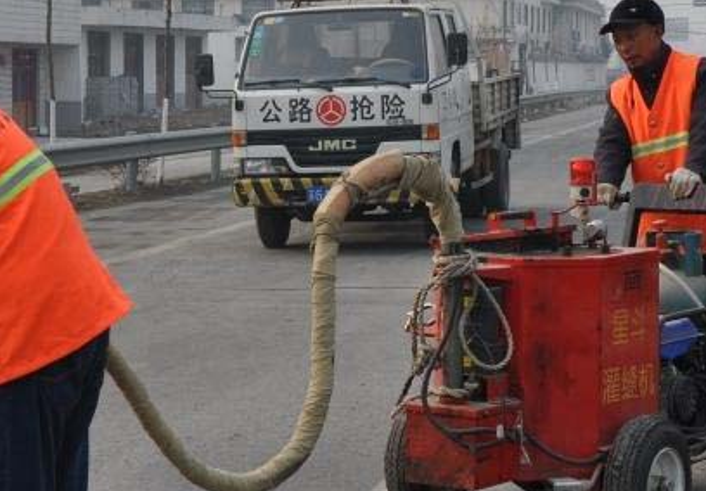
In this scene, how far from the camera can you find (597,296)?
5.85 metres

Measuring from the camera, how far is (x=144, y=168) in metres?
25.6

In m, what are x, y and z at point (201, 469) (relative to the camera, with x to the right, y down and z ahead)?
(-0.45, 0.67, 5.35)

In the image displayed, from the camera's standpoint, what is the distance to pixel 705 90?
24.0 feet

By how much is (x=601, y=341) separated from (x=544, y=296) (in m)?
0.25

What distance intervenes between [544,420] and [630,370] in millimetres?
386

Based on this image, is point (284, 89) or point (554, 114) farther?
point (554, 114)

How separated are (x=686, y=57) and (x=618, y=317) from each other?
177cm

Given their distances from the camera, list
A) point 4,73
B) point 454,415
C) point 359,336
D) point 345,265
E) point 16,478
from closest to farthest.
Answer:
point 16,478
point 454,415
point 359,336
point 345,265
point 4,73

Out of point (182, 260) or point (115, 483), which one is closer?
point (115, 483)

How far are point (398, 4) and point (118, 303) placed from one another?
40.1 ft

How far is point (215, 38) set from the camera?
63.1 m

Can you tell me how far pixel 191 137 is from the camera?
24546 millimetres

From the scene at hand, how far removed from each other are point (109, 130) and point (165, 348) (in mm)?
45478

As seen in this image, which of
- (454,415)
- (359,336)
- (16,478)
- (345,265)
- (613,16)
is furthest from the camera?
(345,265)

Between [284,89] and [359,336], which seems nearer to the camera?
[359,336]

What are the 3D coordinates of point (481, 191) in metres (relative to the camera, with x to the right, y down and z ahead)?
(1.41, -0.60, 19.77)

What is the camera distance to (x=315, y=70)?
16448mm

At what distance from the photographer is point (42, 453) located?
4.56 metres

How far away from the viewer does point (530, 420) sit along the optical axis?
5892 mm

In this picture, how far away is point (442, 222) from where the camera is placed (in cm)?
587

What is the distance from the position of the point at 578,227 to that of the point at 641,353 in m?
0.62

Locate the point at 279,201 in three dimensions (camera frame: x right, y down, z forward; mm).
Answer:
(-653, -392, 15996)
